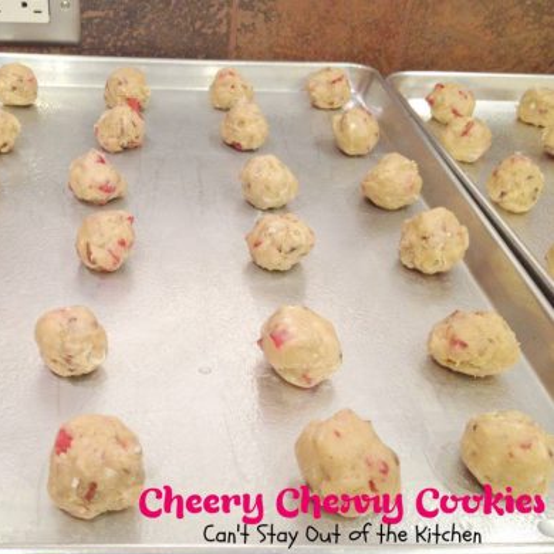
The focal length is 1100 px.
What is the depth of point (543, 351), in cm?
51.7
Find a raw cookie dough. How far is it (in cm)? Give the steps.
Pixel: (95, 466)
Opposite edges: (83, 519), (107, 416)
Span in pixels = sqrt((107 - 83)**2 + (519 - 416)**2) = 106 px
Actual span ~ 4.1 cm
Distance from the camera = focal length * actual span / span in pixels = 1100 * 4.1 / 106 = 42.5 cm
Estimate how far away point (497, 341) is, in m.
0.493
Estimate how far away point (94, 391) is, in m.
0.491
